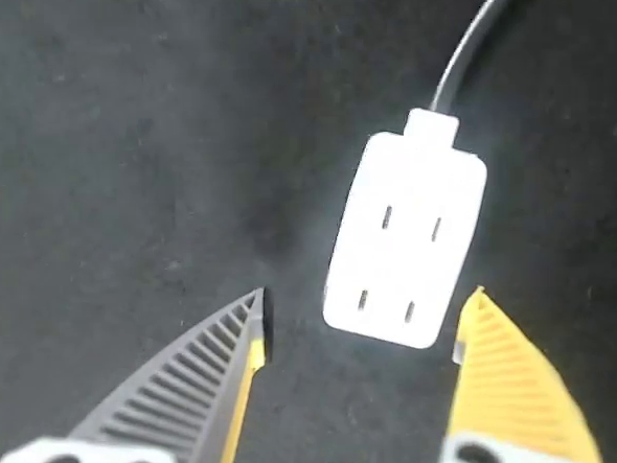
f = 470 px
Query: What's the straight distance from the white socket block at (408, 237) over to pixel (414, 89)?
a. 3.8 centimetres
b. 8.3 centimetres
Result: a. 3.8 centimetres
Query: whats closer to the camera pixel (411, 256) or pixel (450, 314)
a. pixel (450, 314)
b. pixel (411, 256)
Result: b. pixel (411, 256)
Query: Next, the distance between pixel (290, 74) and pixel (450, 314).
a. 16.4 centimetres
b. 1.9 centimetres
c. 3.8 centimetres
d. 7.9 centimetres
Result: d. 7.9 centimetres
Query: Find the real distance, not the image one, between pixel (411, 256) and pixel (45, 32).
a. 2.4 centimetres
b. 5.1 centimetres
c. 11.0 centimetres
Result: c. 11.0 centimetres
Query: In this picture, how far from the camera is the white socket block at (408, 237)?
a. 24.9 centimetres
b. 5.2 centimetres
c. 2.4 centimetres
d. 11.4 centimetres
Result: d. 11.4 centimetres
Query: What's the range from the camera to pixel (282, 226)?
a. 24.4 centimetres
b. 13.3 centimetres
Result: b. 13.3 centimetres
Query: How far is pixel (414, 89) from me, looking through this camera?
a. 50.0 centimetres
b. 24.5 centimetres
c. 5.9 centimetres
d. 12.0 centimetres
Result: d. 12.0 centimetres
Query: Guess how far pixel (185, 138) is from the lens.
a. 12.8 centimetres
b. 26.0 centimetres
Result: a. 12.8 centimetres
